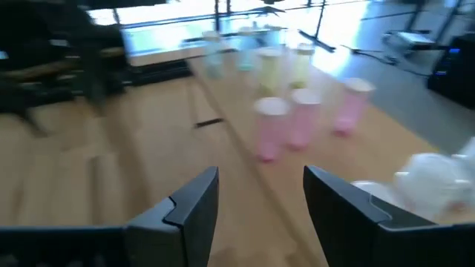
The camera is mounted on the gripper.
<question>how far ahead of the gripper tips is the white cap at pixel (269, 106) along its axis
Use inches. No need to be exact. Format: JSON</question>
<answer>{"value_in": 4}</answer>
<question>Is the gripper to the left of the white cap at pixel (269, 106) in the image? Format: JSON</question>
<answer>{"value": true}</answer>
